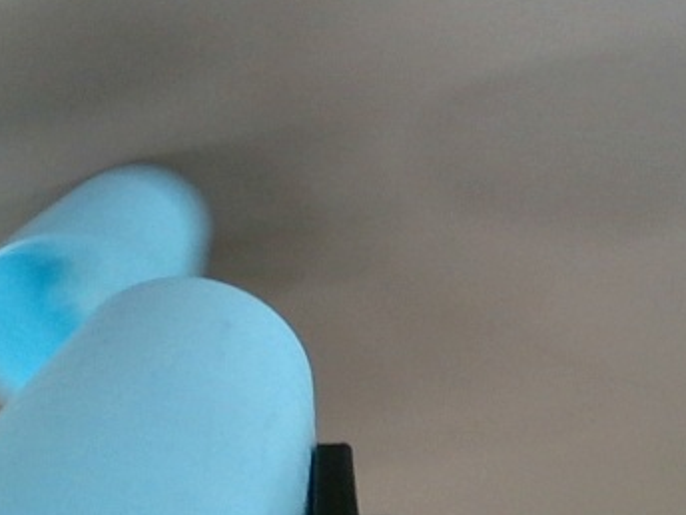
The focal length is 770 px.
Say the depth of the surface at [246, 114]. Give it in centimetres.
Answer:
31.3
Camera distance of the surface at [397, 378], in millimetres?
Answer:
377
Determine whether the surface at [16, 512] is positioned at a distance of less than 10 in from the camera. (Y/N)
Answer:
Y
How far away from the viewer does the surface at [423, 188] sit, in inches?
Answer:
12.8
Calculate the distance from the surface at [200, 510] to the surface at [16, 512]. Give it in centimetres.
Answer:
2.5
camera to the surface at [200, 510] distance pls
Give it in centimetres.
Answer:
11.7
